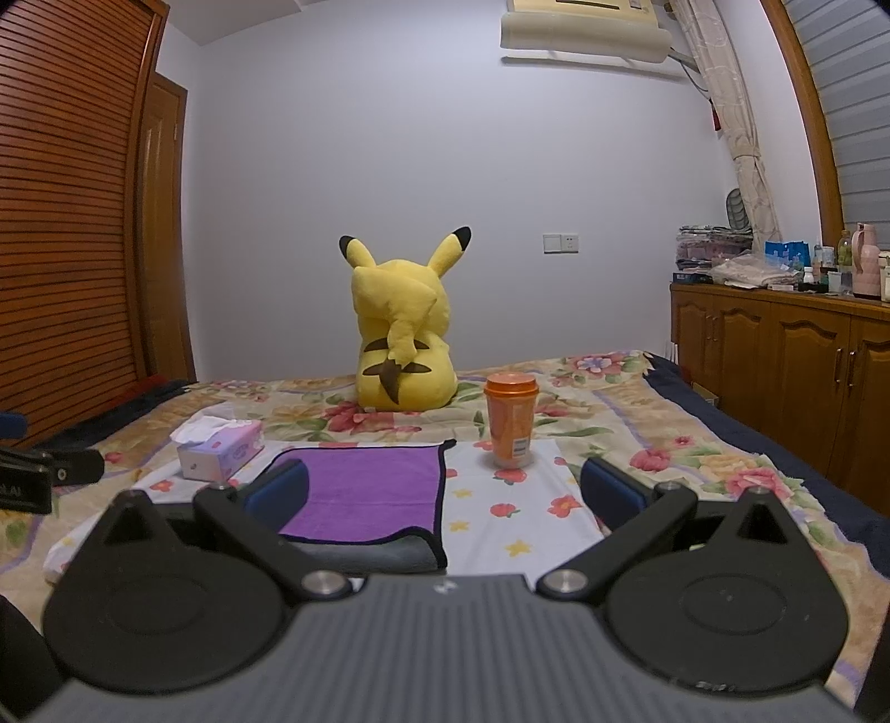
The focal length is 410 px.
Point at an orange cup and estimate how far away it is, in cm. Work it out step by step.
Position in the image: (511, 395)
Endpoints: (511, 372), (511, 467)
Apparent size = 467 - 372 = 95 px
True size ~ 14.2 cm
Depth = focal length * true size / apparent size = 410 * 14.2 / 95 = 61.3 cm
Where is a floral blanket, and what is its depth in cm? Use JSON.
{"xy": [598, 407], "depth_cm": 87.5}
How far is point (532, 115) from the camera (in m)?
1.704
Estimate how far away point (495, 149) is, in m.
1.750
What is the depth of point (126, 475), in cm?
56.5
